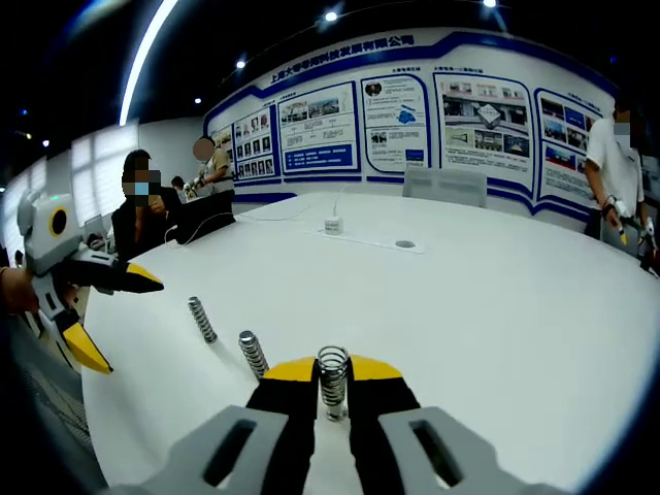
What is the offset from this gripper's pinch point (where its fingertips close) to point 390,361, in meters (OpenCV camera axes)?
(0.049, 0.039, 0.056)

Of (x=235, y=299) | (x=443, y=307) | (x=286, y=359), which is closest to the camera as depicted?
(x=286, y=359)

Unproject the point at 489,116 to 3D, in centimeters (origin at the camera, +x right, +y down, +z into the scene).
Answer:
(138.2, -123.6, 125.1)

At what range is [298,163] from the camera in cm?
264.6

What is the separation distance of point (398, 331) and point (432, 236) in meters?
0.331

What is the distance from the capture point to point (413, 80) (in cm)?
148.1

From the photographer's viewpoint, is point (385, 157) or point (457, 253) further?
point (385, 157)

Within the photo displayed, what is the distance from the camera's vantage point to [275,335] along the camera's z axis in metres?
0.222

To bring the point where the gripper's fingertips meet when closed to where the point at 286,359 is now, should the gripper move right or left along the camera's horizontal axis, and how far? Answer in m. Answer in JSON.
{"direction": "left", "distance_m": 0.051}

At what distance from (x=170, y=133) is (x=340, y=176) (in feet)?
12.544

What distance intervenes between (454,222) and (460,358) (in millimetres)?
515

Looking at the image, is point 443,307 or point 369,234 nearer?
point 443,307

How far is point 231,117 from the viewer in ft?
9.697

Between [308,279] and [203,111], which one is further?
[203,111]

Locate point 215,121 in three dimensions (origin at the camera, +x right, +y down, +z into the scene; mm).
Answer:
(-2375, -2672, 3246)

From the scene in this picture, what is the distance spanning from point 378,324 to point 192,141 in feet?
16.877

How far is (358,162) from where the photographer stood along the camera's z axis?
220.5 centimetres

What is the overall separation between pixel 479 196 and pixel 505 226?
0.349 metres

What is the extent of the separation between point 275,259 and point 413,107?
205.7cm

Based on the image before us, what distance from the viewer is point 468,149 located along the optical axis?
1517mm

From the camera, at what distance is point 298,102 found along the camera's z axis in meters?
2.236

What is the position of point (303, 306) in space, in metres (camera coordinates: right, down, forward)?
(-0.039, 0.067, 0.271)

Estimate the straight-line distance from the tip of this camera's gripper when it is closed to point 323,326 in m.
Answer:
0.112

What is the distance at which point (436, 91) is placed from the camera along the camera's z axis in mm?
1416

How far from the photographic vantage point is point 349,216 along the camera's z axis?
0.673 metres

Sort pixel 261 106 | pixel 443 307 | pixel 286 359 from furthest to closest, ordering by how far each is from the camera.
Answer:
pixel 261 106 > pixel 443 307 > pixel 286 359

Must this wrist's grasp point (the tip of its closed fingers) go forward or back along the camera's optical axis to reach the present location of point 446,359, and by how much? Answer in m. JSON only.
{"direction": "forward", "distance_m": 0.047}
